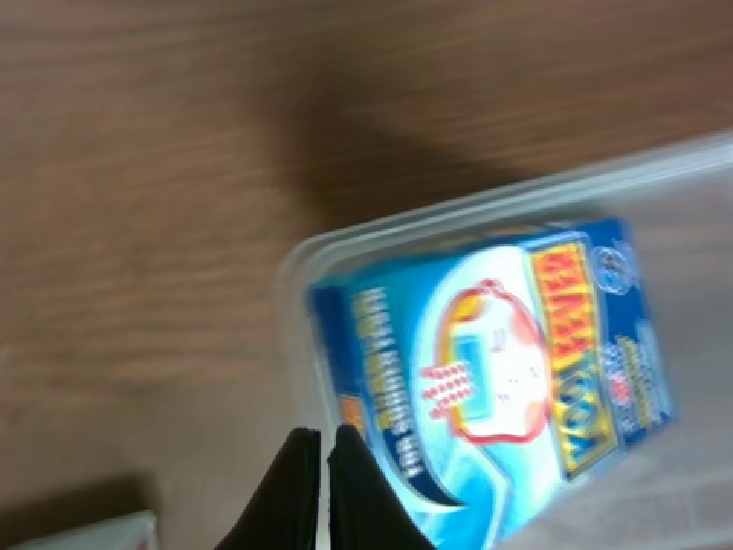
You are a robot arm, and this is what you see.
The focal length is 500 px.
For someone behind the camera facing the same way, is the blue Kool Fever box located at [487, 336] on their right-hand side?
Yes
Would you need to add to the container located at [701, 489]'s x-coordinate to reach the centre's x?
No
